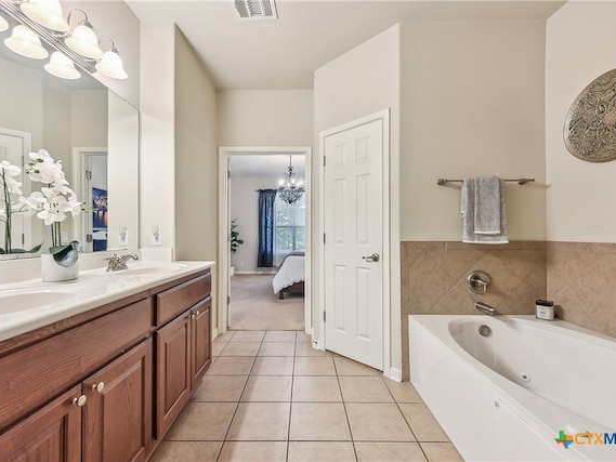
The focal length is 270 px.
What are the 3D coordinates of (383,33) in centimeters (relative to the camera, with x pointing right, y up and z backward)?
(58, 153, -209)

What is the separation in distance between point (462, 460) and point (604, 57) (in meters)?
2.41

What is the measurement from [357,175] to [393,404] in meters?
1.66

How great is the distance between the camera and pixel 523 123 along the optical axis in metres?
1.99

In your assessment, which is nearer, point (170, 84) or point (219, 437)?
point (219, 437)

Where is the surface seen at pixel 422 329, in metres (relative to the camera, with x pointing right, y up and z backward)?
(0.75, -0.65, -1.79)

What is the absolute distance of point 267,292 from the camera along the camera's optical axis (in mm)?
4802

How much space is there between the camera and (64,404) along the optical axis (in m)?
0.76

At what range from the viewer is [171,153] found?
1.99m

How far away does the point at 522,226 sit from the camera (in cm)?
199

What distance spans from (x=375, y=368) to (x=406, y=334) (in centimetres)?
40

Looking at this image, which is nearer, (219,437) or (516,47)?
(219,437)

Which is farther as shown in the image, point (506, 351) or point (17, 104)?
point (506, 351)

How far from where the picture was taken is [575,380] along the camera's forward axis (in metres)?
1.50

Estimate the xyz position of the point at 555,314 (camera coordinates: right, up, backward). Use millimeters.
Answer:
(1722, -580, -1916)

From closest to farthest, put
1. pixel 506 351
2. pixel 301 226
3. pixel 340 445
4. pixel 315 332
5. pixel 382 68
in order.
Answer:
pixel 340 445 → pixel 506 351 → pixel 382 68 → pixel 315 332 → pixel 301 226

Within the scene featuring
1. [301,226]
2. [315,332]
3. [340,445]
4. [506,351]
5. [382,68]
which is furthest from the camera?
[301,226]

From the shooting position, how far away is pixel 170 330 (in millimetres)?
1334

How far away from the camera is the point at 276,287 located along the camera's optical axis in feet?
14.0

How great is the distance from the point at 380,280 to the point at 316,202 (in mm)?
989

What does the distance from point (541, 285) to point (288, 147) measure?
2.49 meters

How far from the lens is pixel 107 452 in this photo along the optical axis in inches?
36.2

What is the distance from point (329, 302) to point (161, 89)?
221 cm
